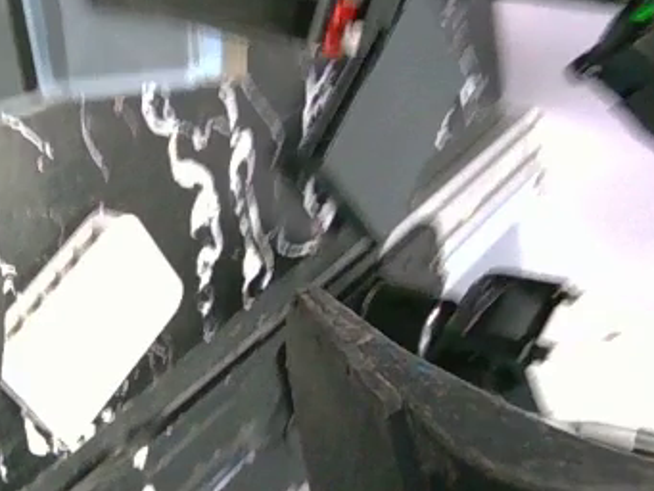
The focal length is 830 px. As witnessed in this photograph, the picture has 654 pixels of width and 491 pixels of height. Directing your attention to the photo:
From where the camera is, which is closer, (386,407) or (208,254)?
(386,407)

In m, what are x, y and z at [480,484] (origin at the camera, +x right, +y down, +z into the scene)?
(0.011, 0.018, 0.069)

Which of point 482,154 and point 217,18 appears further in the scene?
point 482,154

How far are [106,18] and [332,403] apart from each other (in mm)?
228

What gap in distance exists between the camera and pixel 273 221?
0.554 meters

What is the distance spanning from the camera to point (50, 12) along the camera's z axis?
294mm

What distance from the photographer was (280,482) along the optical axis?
60.5 centimetres

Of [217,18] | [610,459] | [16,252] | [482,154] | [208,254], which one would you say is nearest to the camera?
[610,459]

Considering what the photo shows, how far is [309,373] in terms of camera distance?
0.129 meters

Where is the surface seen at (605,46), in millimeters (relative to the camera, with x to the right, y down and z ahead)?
(100, -74, 327)

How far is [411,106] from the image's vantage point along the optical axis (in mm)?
625

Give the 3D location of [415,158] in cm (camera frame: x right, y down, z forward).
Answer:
(6.2, -6.5, 64.0)

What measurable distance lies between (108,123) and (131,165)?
2.9cm

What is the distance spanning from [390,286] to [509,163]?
234 mm

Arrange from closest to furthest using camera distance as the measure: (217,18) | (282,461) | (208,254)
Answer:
(217,18), (208,254), (282,461)

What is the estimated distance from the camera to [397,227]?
668 mm

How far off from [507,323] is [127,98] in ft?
0.928

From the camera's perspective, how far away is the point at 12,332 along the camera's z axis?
15.06 inches

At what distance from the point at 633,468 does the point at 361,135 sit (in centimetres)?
51.6

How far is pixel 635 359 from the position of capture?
51.5 cm

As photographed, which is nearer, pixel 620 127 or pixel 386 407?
pixel 386 407

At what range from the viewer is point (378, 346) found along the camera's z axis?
0.372ft

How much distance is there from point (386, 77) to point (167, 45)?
29.8 centimetres
